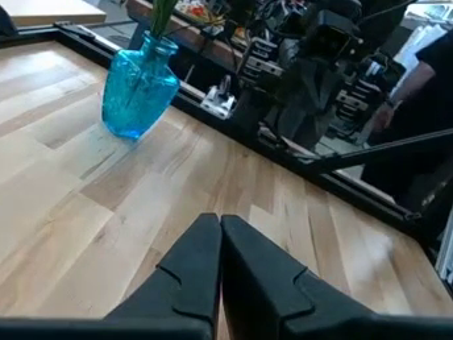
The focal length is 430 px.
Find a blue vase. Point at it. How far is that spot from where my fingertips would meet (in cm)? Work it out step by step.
Where the fingertips would meet: at (224, 236), depth ~ 11.0 cm
Blue vase: at (142, 81), depth ~ 49.7 cm
Ahead = object depth - fingertip depth = 49.7 - 11.0 = 38.7 cm
Right of the fingertips ~ -5.9 cm
Down from the fingertips ~ -11.3 cm
Straight-line distance = sqrt(ahead**2 + right**2 + down**2) = sqrt(38.7**2 + (-5.9)**2 + (-11.3)**2) = 40.7 cm
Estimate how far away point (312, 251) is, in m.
0.52
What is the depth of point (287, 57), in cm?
56.7
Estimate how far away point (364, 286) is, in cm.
50.1
